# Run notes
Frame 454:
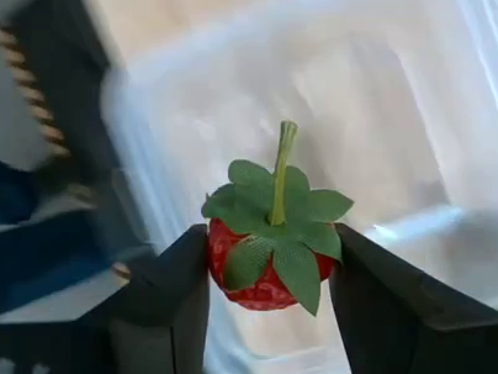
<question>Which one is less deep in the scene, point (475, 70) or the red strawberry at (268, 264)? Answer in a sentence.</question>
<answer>Comparing point (475, 70) and the red strawberry at (268, 264), the smaller distance from the camera belongs to the red strawberry at (268, 264).</answer>
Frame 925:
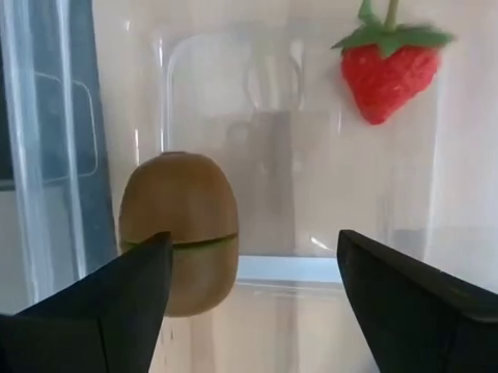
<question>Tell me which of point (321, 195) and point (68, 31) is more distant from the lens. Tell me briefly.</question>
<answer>For point (321, 195) versus point (68, 31), the deeper object is point (321, 195).</answer>
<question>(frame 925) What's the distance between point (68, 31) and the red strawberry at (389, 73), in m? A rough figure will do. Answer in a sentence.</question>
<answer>Point (68, 31) and the red strawberry at (389, 73) sit about 0.11 m from each other.</answer>
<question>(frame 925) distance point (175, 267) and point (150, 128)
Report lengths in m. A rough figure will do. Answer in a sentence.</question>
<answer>The direct distance between point (175, 267) and point (150, 128) works out to 0.08 m.</answer>
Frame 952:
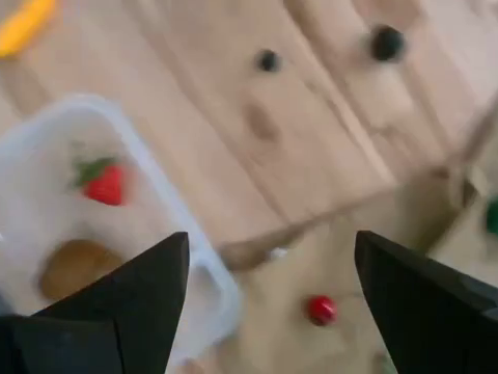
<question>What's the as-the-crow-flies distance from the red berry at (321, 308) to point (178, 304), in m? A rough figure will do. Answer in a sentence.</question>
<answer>The segment joining the red berry at (321, 308) and point (178, 304) has a length of 0.20 m.</answer>
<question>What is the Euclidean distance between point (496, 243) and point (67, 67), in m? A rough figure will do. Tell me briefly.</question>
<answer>The estimated distance from point (67, 67) to point (496, 243) is 0.36 m.</answer>
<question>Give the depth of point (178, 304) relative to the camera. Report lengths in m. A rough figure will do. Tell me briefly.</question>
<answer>The distance between the lens and point (178, 304) is 0.09 m.</answer>
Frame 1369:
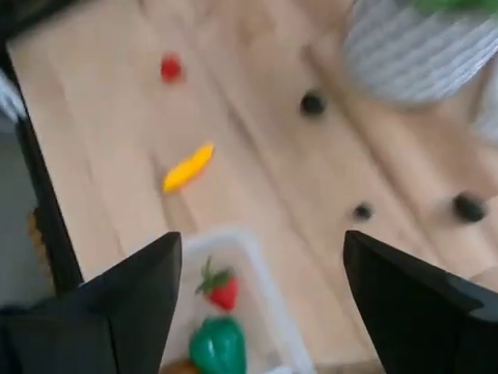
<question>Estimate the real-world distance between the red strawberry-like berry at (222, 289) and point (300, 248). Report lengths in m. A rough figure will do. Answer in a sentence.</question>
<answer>Going straight from the red strawberry-like berry at (222, 289) to point (300, 248) covers 0.08 m.</answer>
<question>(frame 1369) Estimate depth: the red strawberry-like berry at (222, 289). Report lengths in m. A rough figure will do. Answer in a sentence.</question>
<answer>The red strawberry-like berry at (222, 289) appears at a camera distance of 0.29 m.</answer>
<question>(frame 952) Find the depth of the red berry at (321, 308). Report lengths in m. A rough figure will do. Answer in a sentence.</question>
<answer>From the lens, the red berry at (321, 308) is about 0.26 m away.</answer>
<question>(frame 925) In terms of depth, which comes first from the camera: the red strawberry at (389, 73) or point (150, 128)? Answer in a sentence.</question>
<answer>Between point (150, 128) and the red strawberry at (389, 73), the nearer to the camera turns out to be the red strawberry at (389, 73).</answer>
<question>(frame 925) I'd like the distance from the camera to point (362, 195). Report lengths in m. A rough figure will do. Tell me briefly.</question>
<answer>The camera is separated from point (362, 195) by 0.16 m.</answer>
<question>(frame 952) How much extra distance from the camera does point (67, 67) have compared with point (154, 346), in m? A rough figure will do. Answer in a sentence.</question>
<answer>From the viewpoint, point (67, 67) is farther than point (154, 346) by approximately 0.17 m.</answer>
